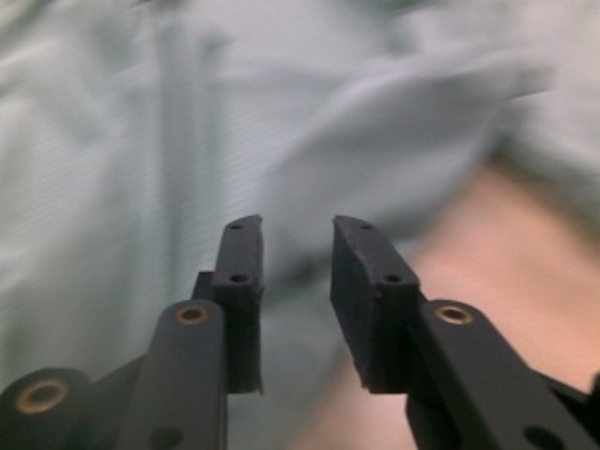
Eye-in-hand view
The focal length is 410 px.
From this vantage point, how far off is the shirt at (x=53, y=141)? Measure in centimetres. Round it. Don't use digits.
Answer: Fifteen centimetres.
Say whether the surface at (x=32, y=248) is located less than 8.2 centimetres from the camera that shot this.
Answer: No.
Is the surface at (x=265, y=430) more in the foreground than the surface at (x=516, y=30)?
Answer: Yes.
Find the distance between the surface at (x=477, y=210) and the camera. Measure in centimetres. Round it. Don't use digits.
Answer: Sixteen centimetres.
Work out how far the surface at (x=567, y=21) is from the camera's viewpoint. Measure in centimetres. Round it. Don't use digits.
Answer: Twenty-one centimetres.
